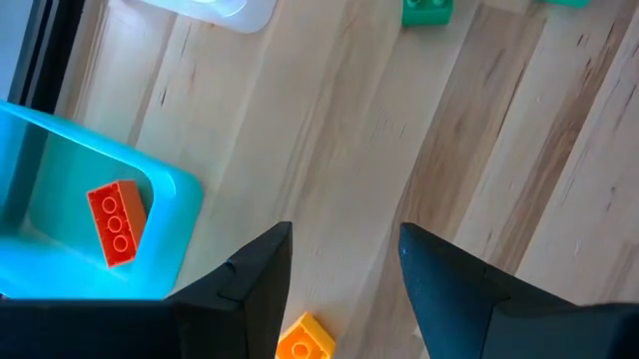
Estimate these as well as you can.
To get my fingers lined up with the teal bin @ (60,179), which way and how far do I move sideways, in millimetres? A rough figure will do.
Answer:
Best guess: 251mm to the left.
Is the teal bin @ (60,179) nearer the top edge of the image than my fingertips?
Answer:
Yes.
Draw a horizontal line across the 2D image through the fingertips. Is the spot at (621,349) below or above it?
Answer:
In the 2D image, the spot at (621,349) is below the fingertips.
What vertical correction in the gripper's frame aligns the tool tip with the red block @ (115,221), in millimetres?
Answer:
It's 63mm down.
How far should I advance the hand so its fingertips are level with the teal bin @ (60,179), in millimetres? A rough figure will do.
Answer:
It's 179mm.
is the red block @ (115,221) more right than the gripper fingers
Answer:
no
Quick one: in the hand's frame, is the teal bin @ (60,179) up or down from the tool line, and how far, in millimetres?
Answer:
Move 43mm down.
